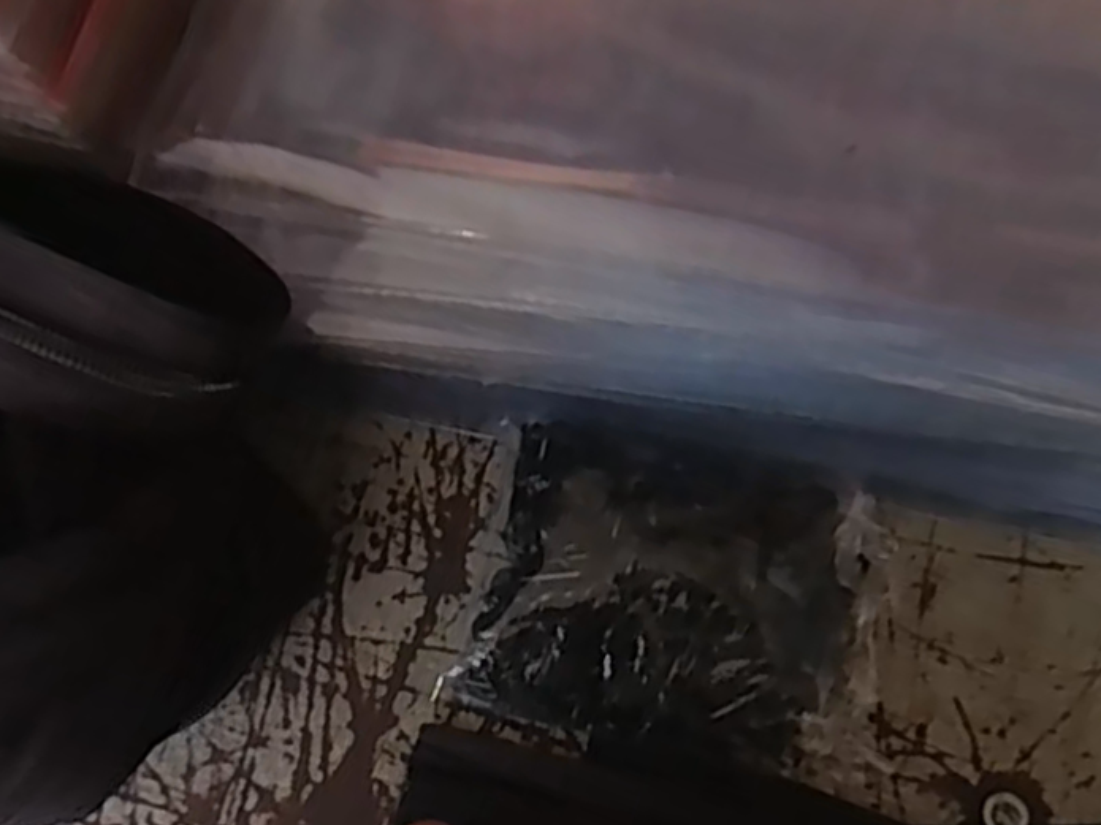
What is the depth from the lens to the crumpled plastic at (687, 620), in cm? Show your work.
Edges: (470, 625), (869, 703)
Physical span parallel to the image plane ≈ 11.2 cm
Span in pixels = √((869 - 470)² + (703 - 625)²) = 407 px
Focal length ≈ 970 px
Distance = focal length × physical span / span in pixels = 970 × 11.2 / 407 = 26.7 cm
